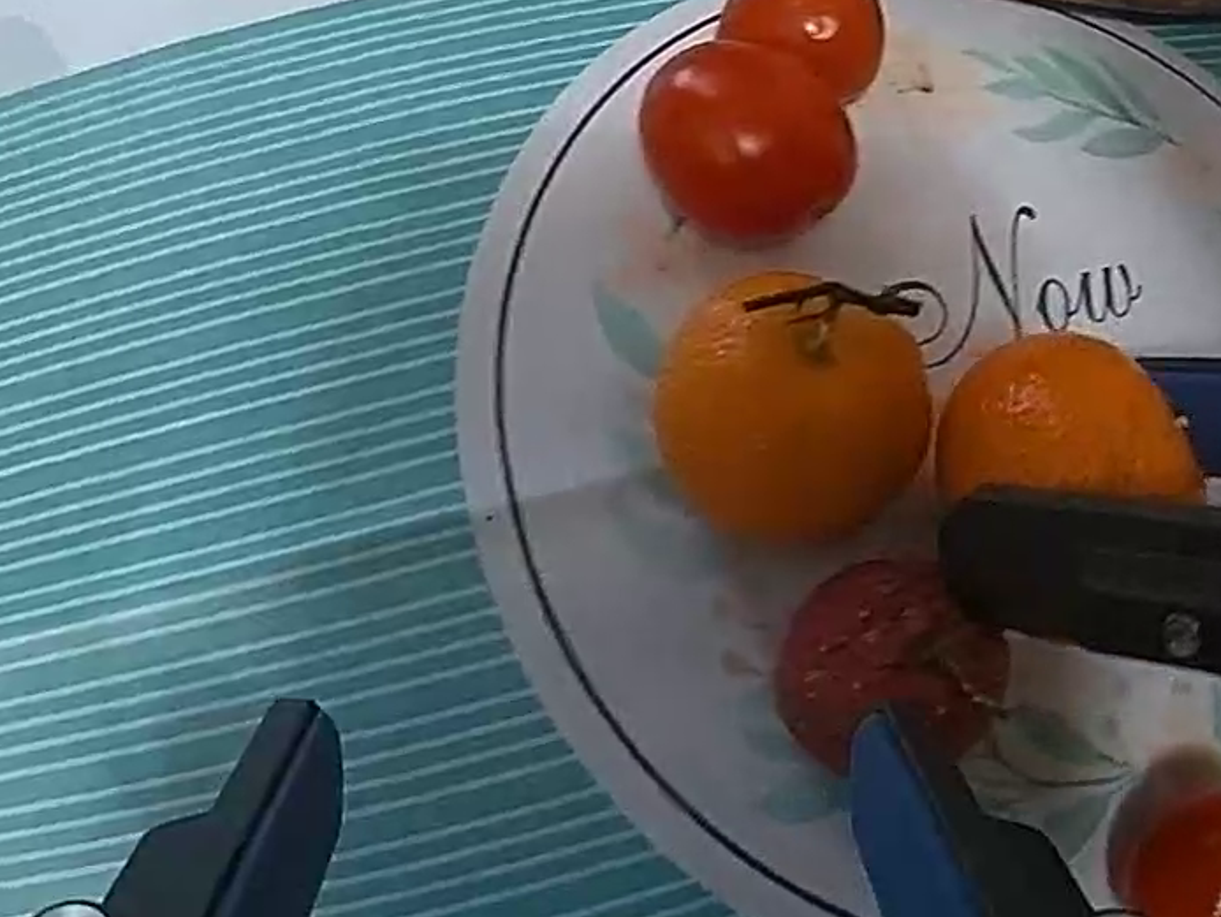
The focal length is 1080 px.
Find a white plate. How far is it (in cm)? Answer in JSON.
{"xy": [1051, 168], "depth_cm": 19.7}
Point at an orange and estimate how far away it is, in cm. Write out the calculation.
Position in the image: (787, 414)
Edges: (653, 407), (929, 407)
Apparent size = 929 - 653 = 276 px
Physical size ≈ 3.8 cm
Depth = focal length × physical size / apparent size = 1080 × 3.8 / 276 = 14.9 cm
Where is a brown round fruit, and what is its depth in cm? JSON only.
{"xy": [875, 638], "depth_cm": 13.7}
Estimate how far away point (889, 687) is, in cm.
13.4
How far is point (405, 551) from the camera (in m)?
0.163
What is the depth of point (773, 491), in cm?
14.4
